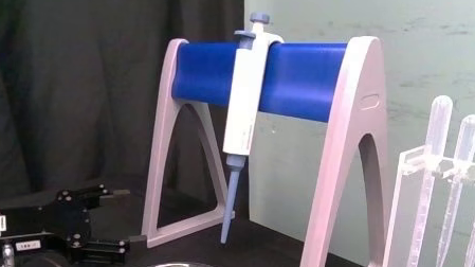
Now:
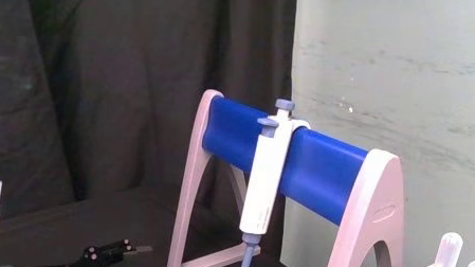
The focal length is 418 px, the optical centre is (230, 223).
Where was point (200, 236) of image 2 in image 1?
[170, 211]
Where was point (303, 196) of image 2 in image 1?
[285, 106]
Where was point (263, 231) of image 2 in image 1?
[248, 152]
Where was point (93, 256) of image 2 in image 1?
[68, 198]
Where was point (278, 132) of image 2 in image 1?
[256, 44]
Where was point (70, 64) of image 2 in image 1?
[20, 44]
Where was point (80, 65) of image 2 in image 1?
[32, 45]
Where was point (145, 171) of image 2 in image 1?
[104, 160]
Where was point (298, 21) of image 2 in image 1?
[246, 7]
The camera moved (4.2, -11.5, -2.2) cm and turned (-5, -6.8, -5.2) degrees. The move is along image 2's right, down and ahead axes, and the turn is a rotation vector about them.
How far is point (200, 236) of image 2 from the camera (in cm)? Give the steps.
Match in image 1: (170, 211)
Lens distortion: small
With the camera's turn undone = (170, 211) rotated by (5, 6.8, 5.2) degrees = (223, 171)
Shift in y = 171 - 236 = -65 px
Pixels from centre = 171 - 223 = -52 px
Depth = (focal length * move down - pixels from centre * move ahead) / shift = (418 * (-11.5) - (-52) * (-2.2)) / (-65) = (-4807 - 114.4) / (-65) = -4921.4 / (-65) = 75.7 cm
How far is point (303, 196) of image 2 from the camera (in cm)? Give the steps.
Match in image 1: (285, 106)
Lens distortion: small
With the camera's turn undone = (285, 106) rotated by (5, 6.8, 5.2) degrees = (352, 70)
Shift in y = 70 - 196 = -126 px
Pixels from centre = 70 - 223 = -153 px
Depth = (focal length * move down - pixels from centre * move ahead) / shift = (418 * (-11.5) - (-153) * (-2.2)) / (-126) = (-4807 - 336.6) / (-126) = -5143.6 / (-126) = 40.8 cm
